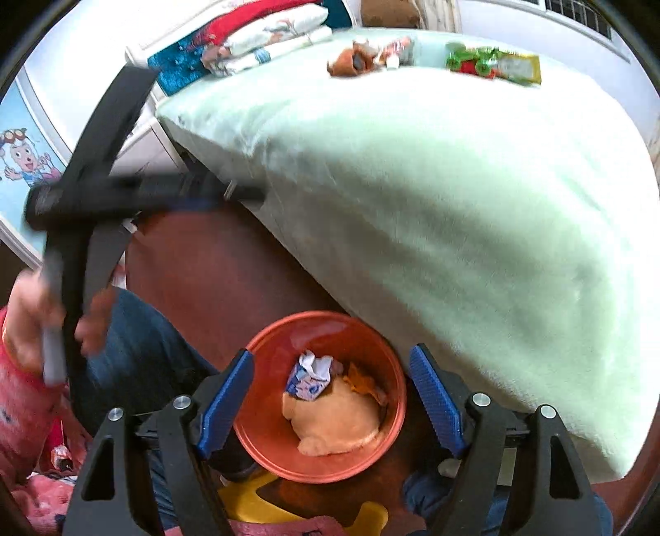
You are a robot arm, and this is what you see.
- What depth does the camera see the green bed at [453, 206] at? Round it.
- 0.12 meters
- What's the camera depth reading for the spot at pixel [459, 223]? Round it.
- 0.12 meters
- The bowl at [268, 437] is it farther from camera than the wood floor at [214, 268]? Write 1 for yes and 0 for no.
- 0
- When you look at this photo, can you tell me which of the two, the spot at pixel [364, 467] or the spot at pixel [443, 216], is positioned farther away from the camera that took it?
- the spot at pixel [364, 467]
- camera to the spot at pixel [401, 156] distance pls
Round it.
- 0.13 meters
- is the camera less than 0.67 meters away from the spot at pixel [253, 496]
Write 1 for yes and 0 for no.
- 1
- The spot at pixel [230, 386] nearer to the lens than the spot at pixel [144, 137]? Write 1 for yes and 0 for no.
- 1
